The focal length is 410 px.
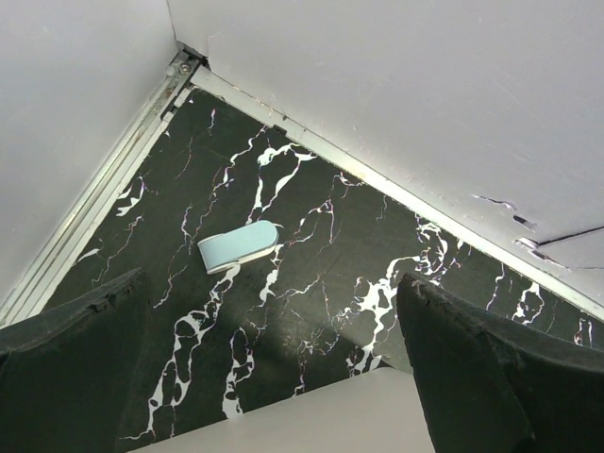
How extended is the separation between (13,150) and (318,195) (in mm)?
238

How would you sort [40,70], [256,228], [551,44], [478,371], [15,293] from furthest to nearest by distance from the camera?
[15,293] → [256,228] → [40,70] → [551,44] → [478,371]

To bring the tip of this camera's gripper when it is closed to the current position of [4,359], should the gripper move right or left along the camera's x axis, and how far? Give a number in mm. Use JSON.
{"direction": "left", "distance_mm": 39}

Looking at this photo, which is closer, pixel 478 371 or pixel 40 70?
pixel 478 371

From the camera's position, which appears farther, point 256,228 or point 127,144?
point 127,144

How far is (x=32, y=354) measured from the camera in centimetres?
6.9

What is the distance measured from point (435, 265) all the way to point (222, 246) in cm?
19.8

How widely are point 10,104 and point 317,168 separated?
0.241 m

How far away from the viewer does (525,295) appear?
393mm

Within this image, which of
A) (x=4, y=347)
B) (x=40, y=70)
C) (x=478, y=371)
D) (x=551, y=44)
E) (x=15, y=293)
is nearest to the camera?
(x=4, y=347)

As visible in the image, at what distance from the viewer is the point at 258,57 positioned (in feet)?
1.135

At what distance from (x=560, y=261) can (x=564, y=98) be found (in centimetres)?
20.7

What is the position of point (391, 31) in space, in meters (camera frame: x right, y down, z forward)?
(0.056, -0.122, 0.259)

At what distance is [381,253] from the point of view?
0.377 metres

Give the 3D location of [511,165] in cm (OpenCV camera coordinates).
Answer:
(15.8, -4.6, 31.5)

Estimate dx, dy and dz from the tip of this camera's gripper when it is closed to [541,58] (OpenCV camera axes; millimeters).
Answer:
(141, -111, 80)

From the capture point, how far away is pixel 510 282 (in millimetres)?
393

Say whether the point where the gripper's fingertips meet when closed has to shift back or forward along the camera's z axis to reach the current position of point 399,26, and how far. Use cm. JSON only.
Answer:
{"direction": "forward", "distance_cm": 10.4}

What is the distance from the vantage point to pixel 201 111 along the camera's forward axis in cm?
37.4

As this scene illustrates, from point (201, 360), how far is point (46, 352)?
0.273 meters

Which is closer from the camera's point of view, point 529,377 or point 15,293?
point 529,377

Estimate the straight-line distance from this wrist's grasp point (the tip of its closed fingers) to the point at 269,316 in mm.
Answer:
207

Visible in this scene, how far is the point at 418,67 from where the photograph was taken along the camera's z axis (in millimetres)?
274

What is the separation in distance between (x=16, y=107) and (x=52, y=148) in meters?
0.059

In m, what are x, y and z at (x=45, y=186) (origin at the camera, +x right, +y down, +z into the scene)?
(-0.204, -0.032, 0.313)

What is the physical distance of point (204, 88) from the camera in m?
0.396

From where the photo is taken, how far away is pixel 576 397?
0.068 meters
